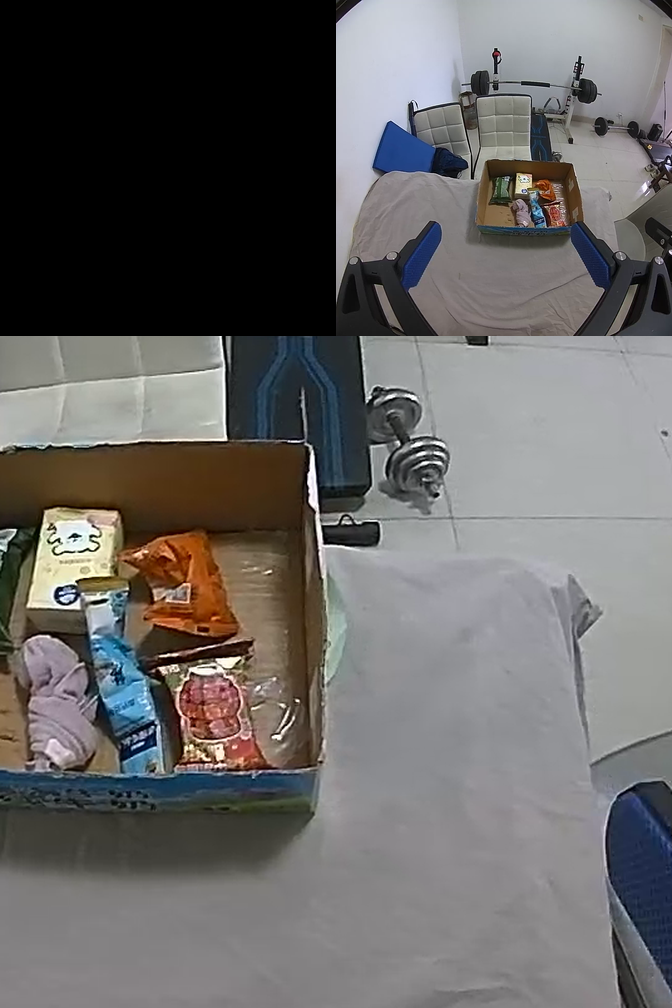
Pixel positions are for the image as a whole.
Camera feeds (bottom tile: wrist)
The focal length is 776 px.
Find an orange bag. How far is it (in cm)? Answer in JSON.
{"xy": [185, 582], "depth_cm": 58.9}
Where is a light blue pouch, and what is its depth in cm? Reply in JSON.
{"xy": [124, 686], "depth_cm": 54.9}
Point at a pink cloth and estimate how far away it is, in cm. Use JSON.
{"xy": [59, 698], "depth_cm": 53.5}
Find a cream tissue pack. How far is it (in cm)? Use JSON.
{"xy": [72, 570], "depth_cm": 58.8}
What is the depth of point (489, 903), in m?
0.49
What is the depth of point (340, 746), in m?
0.56
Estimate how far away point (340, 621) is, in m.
0.61
